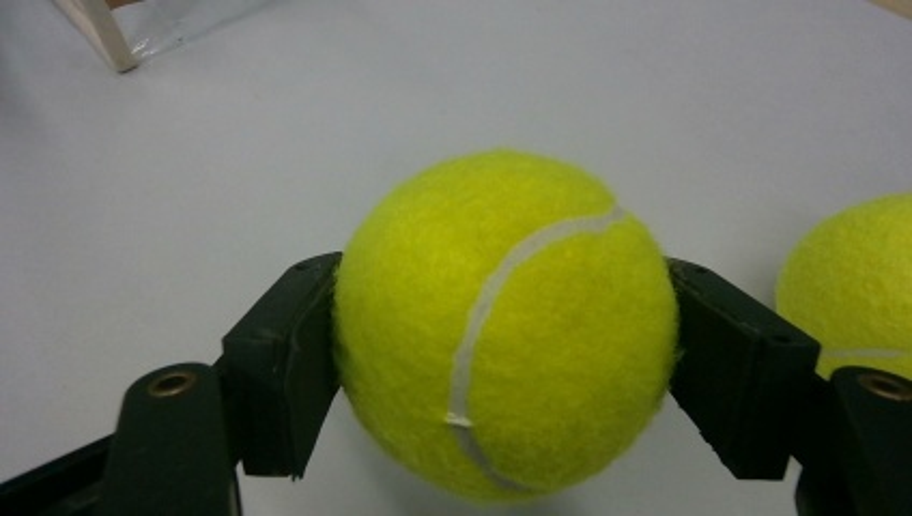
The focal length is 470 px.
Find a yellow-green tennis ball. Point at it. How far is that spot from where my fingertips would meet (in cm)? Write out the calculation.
Where the fingertips would meet: pixel (492, 284), depth ≈ 11.2 cm
Yellow-green tennis ball: pixel (508, 308), depth ≈ 6.9 cm
Forward = object depth − fingertip depth = 6.9 − 11.2 = -4.3 cm
Right of the fingertips ≈ -0.1 cm
Down from the fingertips ≈ 0.1 cm
Straight-line distance = √(forward² + right² + down²) = √((-4.3)² + (-0.1)² + 0.1²) = 4.3 cm
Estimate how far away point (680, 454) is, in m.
0.149
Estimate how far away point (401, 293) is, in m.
0.073
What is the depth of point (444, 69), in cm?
23.6
